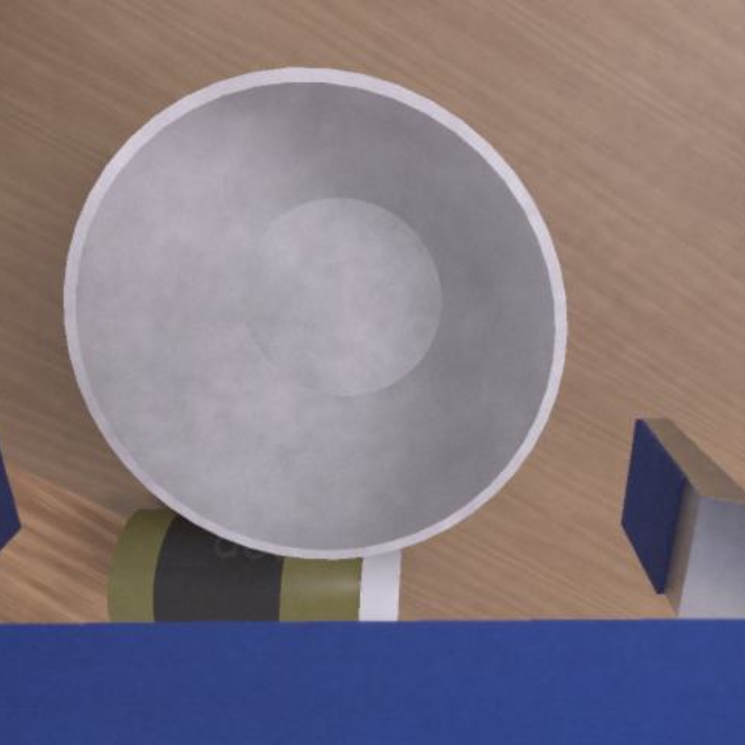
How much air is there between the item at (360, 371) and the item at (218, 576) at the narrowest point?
23 mm

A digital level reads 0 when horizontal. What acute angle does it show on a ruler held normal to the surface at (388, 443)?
33 deg

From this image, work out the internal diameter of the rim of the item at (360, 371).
122 mm

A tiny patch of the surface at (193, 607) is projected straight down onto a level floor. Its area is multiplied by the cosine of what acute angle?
4 deg

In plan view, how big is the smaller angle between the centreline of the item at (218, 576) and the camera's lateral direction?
2 deg

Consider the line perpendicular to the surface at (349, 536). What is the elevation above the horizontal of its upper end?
7 deg

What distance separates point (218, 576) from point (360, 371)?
83 mm

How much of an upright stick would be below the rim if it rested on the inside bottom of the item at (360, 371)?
55 mm

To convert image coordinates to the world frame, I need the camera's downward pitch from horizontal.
72 deg

